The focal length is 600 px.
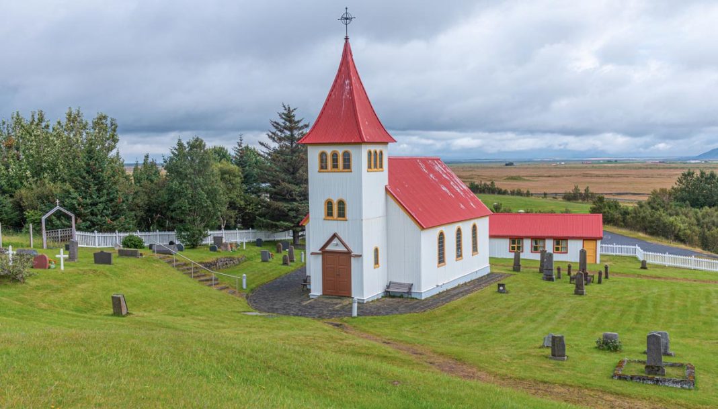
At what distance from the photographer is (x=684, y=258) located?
45.1 metres

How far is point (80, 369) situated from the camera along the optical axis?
11.5 meters

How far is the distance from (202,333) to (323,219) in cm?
1312

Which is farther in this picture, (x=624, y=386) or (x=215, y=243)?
(x=215, y=243)

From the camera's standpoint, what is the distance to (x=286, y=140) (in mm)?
50375

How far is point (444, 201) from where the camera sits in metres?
35.2

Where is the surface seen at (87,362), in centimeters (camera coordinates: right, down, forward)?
(-539, 314, 1202)

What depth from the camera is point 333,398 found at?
12250mm

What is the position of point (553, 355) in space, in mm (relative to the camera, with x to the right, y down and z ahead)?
(5975, 4643, 18547)

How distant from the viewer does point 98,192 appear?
137ft

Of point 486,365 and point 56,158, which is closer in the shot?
point 486,365

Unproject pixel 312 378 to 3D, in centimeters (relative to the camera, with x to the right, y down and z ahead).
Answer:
(-101, 382, 1326)

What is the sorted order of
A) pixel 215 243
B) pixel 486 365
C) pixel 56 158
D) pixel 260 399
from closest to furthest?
pixel 260 399 → pixel 486 365 → pixel 215 243 → pixel 56 158

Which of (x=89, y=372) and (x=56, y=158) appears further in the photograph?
(x=56, y=158)

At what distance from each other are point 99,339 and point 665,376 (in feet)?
47.3

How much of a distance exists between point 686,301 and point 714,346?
989 centimetres

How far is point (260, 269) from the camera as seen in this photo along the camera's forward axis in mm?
37938

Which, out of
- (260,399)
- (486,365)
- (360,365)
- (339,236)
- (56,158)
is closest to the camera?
(260,399)

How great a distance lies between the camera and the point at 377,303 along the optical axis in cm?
2925

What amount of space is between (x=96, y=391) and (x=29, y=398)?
3.38 ft

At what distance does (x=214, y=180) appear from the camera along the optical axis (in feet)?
142

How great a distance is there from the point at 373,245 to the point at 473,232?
9.98 meters

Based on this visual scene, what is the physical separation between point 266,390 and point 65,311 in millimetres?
12679
